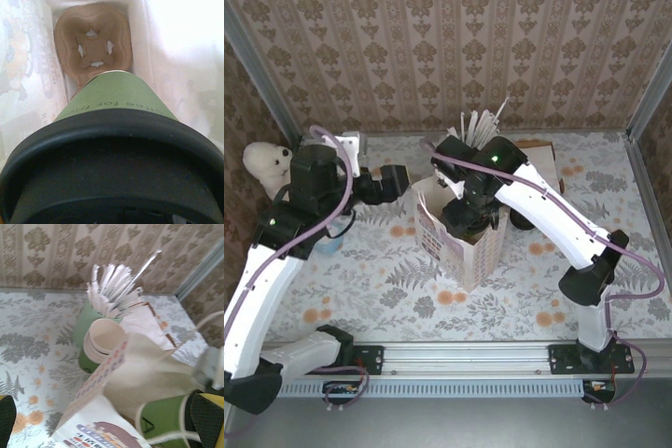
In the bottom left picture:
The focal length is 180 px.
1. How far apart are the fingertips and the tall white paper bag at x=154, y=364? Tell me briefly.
About 23.1 centimetres from the tall white paper bag at x=154, y=364.
